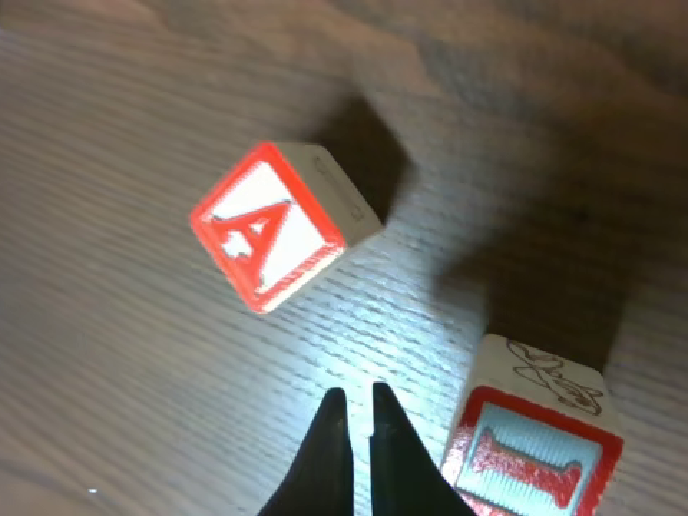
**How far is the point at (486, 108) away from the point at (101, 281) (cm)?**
Approximately 13.9 cm.

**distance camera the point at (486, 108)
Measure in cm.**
Approximately 11.1 cm.

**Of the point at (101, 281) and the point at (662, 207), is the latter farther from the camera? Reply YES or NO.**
NO.

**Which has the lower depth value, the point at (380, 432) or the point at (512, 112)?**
The point at (380, 432).

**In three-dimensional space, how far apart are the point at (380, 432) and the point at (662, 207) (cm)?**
Approximately 8.1 cm.

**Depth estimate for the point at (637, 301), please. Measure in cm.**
Approximately 10.8 cm.

